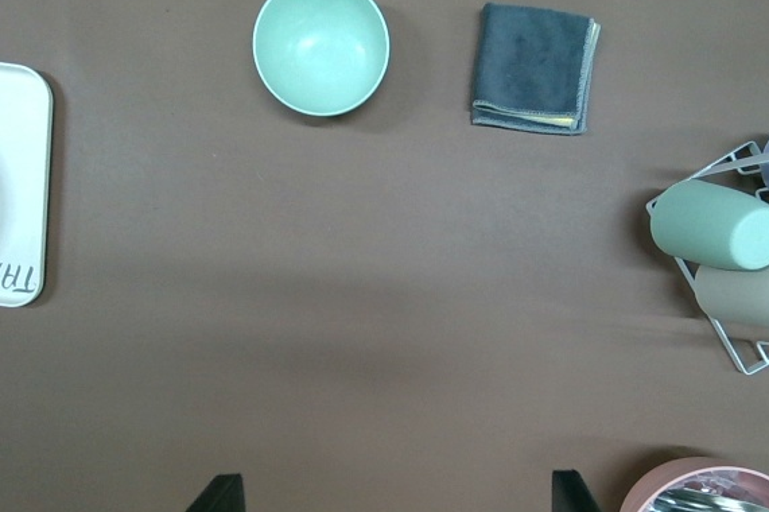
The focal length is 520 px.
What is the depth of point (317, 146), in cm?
57.3
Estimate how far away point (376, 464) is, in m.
0.609
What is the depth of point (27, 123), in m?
0.570
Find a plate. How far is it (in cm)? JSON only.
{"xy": [24, 92], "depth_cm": 56.5}
